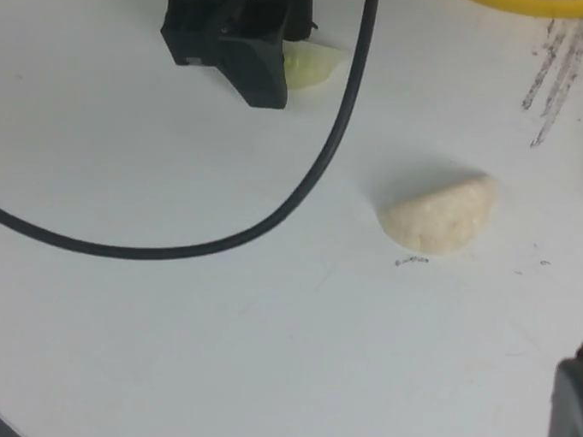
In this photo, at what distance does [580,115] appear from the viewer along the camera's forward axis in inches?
15.44

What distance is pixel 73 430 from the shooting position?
38.3cm

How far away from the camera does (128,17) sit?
0.459m

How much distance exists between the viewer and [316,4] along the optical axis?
44.0 centimetres

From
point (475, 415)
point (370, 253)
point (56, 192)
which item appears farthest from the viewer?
point (56, 192)

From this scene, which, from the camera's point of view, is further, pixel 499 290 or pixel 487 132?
pixel 487 132

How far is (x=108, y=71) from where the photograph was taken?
0.449 m

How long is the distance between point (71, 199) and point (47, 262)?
36 millimetres

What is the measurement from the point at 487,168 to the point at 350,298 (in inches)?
3.80

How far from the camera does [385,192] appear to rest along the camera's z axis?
0.396 m

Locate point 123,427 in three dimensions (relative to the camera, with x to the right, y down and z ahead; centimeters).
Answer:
(-8.1, 10.1, 37.9)

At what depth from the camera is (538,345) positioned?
358 mm

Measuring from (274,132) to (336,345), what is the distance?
121mm

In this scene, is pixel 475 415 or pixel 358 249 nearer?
pixel 475 415

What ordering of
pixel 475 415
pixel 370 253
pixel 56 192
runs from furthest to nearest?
1. pixel 56 192
2. pixel 370 253
3. pixel 475 415

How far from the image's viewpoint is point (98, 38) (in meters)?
0.457

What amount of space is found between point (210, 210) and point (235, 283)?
0.043 m

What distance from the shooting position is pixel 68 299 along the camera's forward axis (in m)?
0.406

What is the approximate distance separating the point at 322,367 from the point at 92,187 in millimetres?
160

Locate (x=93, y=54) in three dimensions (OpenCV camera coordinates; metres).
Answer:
(-0.114, -0.095, 0.454)

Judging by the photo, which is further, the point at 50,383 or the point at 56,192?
the point at 56,192

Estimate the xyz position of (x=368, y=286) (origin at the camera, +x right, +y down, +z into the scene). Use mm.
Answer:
(38, 33, 381)

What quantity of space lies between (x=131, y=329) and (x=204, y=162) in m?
0.096
